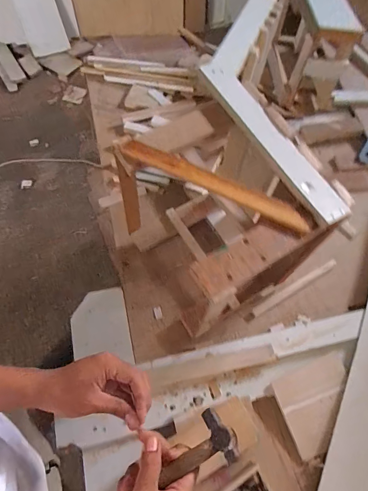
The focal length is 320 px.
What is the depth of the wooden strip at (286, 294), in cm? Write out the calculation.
Edge pixels: (246, 317), (335, 260)
Real span: about 24.8 cm
Span in the image = sqrt((335 - 246)^2 + (317 - 260)^2) = 106 px
Distance = focal length * real span / span in the image = 320 * 24.8 / 106 = 74.9 cm
